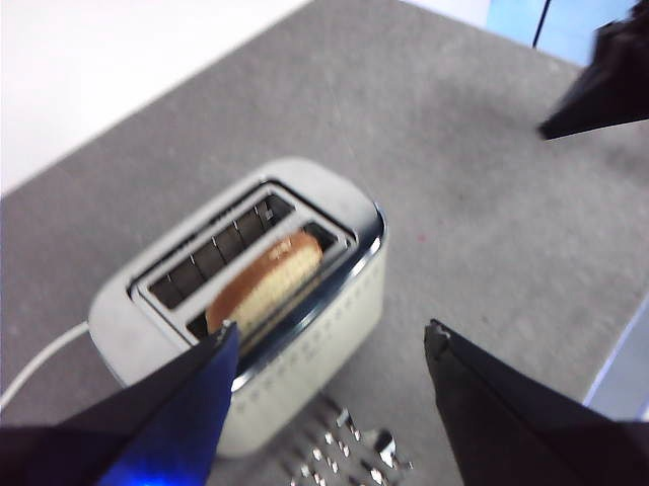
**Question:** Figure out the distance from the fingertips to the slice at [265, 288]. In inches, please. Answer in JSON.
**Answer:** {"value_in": 8.5}

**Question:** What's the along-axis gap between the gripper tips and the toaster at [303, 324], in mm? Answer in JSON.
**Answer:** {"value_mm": 195}

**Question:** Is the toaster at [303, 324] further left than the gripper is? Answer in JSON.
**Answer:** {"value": true}

